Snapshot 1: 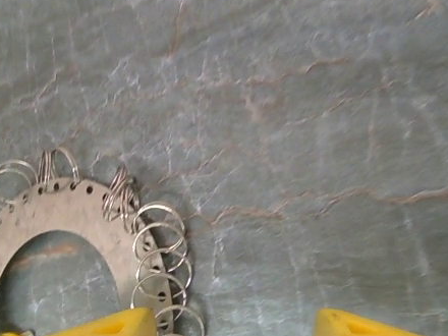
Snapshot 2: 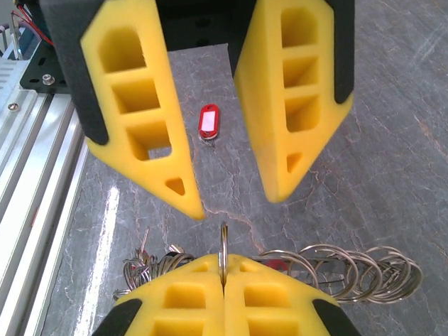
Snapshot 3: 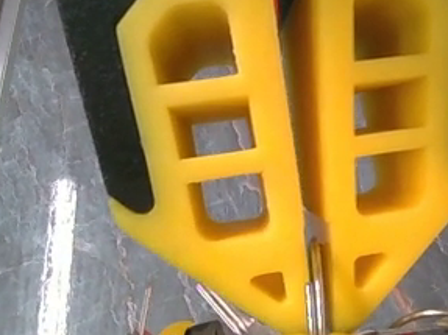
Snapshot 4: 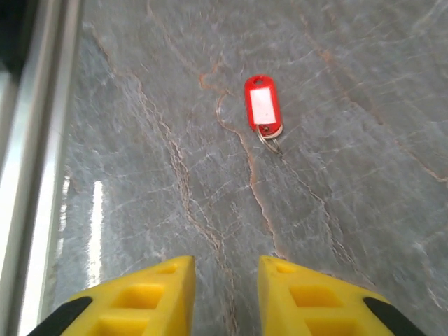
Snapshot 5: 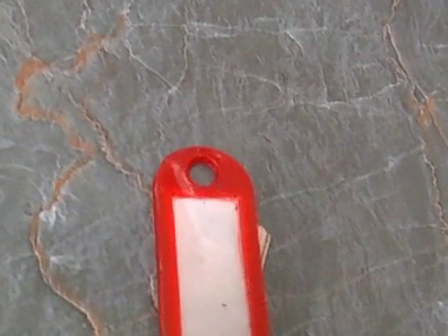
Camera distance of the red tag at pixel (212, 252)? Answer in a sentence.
The camera sees the red tag at pixel (212, 252) at a depth of 9.7 centimetres.
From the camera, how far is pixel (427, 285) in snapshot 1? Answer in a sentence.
Looking through the camera, pixel (427, 285) in snapshot 1 is about 12.8 centimetres away.
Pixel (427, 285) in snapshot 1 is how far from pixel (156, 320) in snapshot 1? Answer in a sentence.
Going straight from pixel (156, 320) in snapshot 1 to pixel (427, 285) in snapshot 1 covers 10.9 centimetres.
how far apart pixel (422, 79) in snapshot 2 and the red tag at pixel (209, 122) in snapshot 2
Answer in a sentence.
Going straight from pixel (422, 79) in snapshot 2 to the red tag at pixel (209, 122) in snapshot 2 covers 31.0 centimetres.
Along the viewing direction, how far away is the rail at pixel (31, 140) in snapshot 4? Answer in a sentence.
From where the picture was taken, the rail at pixel (31, 140) in snapshot 4 is about 16.7 centimetres away.
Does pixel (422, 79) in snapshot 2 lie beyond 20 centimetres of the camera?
yep
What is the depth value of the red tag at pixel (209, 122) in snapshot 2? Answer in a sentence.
The red tag at pixel (209, 122) in snapshot 2 is at a depth of 31.8 centimetres.
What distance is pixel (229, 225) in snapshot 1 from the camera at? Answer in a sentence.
The distance from the camera to pixel (229, 225) in snapshot 1 is 16.4 centimetres.
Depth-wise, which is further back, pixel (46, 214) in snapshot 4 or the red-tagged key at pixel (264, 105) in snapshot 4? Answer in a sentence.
From the camera's viewpoint, the farther of pixel (46, 214) in snapshot 4 and the red-tagged key at pixel (264, 105) in snapshot 4 is the red-tagged key at pixel (264, 105) in snapshot 4.
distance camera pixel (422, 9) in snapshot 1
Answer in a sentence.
Along the camera's viewing axis, pixel (422, 9) in snapshot 1 is 13.9 centimetres out.
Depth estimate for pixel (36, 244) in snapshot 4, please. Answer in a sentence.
Pixel (36, 244) in snapshot 4 has a depth from the camera of 14.4 centimetres.
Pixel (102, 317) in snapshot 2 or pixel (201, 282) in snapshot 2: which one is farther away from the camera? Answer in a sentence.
As for pixel (102, 317) in snapshot 2 and pixel (201, 282) in snapshot 2, the farther away is pixel (102, 317) in snapshot 2.
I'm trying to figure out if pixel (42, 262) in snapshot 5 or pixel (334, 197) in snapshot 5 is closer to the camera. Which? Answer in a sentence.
Pixel (42, 262) in snapshot 5 and pixel (334, 197) in snapshot 5 differ in depth, and the closer of them is pixel (42, 262) in snapshot 5.
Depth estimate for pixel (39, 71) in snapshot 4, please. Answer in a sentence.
Measured from the camera, pixel (39, 71) in snapshot 4 is 18.4 centimetres away.
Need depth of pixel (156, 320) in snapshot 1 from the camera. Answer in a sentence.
Pixel (156, 320) in snapshot 1 appears at a camera distance of 17.0 centimetres.
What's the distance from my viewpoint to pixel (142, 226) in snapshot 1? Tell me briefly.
The depth at pixel (142, 226) in snapshot 1 is 18.1 centimetres.
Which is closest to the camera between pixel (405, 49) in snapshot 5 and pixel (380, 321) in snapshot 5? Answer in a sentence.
Of the two, pixel (405, 49) in snapshot 5 and pixel (380, 321) in snapshot 5, the one nearest the camera is pixel (380, 321) in snapshot 5.
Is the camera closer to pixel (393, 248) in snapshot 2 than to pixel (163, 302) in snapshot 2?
nope
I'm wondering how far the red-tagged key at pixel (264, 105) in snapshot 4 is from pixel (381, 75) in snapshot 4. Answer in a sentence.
A straight line from pixel (381, 75) in snapshot 4 to the red-tagged key at pixel (264, 105) in snapshot 4 would be 10.5 centimetres long.
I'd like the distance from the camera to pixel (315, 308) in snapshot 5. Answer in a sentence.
The z-distance from the camera to pixel (315, 308) in snapshot 5 is 10.9 centimetres.
